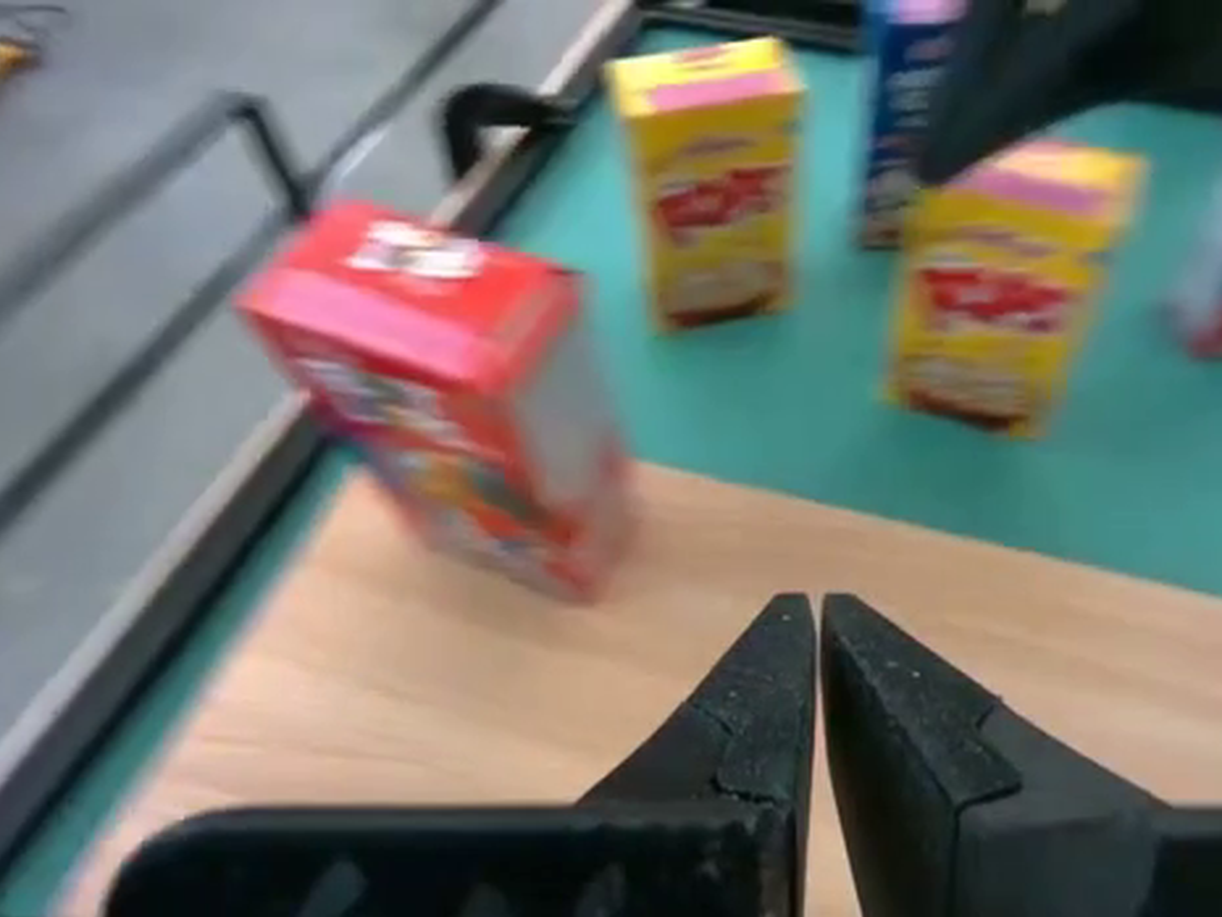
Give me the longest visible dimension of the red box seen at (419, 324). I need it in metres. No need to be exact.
0.14 metres
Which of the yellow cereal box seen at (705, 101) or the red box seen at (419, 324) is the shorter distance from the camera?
the red box
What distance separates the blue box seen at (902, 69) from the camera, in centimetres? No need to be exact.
38 centimetres
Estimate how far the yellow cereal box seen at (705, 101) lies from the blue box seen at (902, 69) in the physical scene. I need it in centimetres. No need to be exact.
11 centimetres
